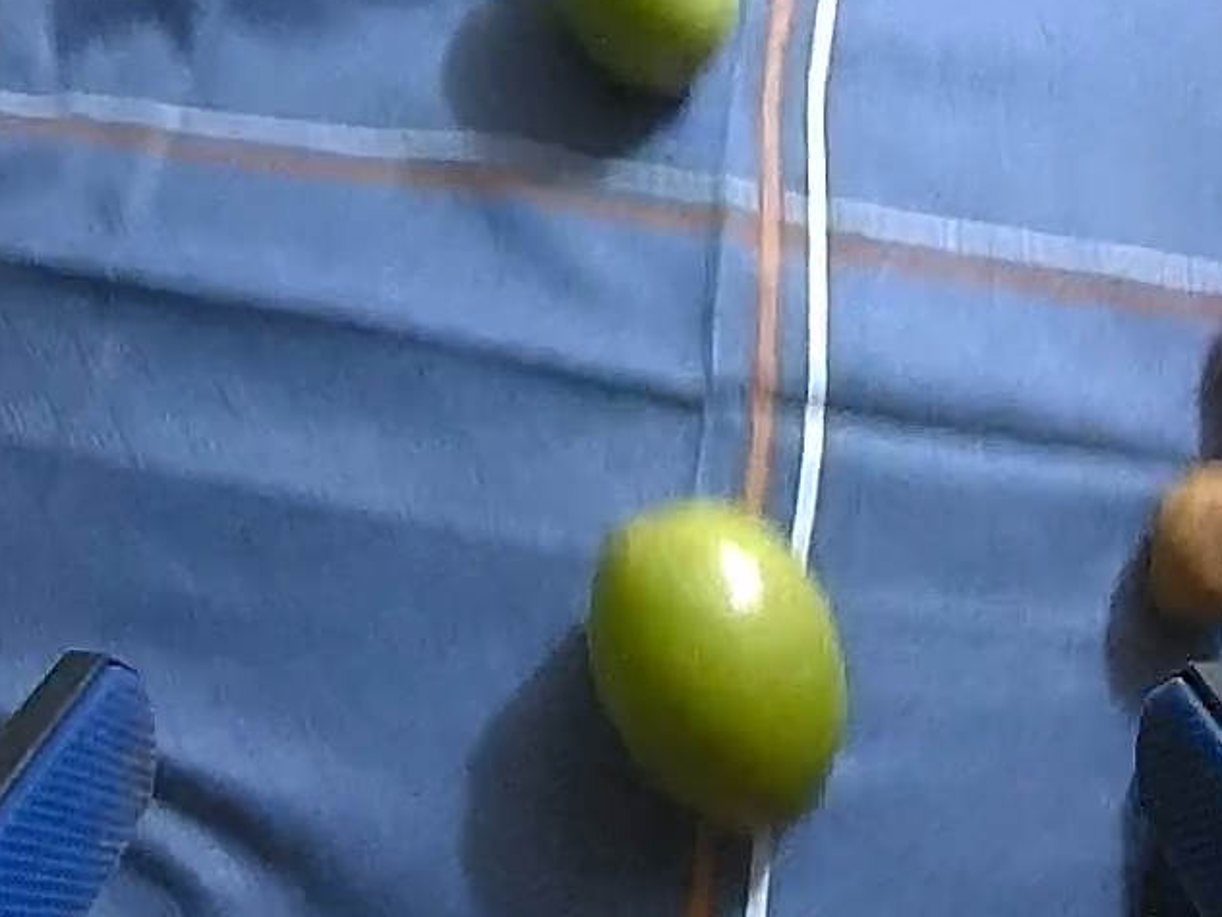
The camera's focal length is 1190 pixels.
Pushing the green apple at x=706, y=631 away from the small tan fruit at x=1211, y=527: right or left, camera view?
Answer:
left
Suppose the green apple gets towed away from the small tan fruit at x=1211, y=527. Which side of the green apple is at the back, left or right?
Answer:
right
